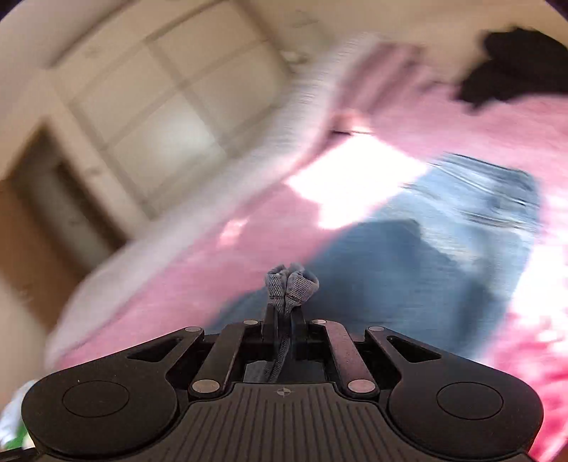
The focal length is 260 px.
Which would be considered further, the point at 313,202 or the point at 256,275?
the point at 313,202

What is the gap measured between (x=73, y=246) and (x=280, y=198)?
2639 millimetres

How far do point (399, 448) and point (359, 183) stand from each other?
0.520 meters

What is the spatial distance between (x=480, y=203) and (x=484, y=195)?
0.010 meters

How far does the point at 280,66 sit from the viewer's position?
5.913ft

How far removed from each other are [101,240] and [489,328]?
299.2 cm

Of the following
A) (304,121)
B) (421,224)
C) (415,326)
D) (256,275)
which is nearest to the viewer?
(415,326)

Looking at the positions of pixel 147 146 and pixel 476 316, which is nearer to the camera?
pixel 476 316

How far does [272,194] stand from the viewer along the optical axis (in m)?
0.778

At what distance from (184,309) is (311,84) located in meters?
0.772

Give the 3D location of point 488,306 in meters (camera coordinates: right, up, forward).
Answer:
(0.163, -0.050, 0.152)

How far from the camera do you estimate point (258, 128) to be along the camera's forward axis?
1.974 m

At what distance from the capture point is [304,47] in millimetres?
1481

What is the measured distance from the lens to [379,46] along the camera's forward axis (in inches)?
27.24

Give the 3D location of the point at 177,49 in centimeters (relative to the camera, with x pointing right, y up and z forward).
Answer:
(-82.5, 157.0, 156.9)

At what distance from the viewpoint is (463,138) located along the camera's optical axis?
38.3 cm

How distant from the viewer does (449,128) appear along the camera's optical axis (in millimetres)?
444

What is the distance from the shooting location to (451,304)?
176 mm

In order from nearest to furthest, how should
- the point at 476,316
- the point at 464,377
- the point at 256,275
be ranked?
the point at 464,377, the point at 476,316, the point at 256,275

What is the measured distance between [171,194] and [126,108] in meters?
0.852

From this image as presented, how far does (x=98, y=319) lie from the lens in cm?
75.3

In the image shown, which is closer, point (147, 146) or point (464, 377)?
point (464, 377)

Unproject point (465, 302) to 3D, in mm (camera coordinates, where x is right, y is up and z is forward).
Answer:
(149, -48, 167)
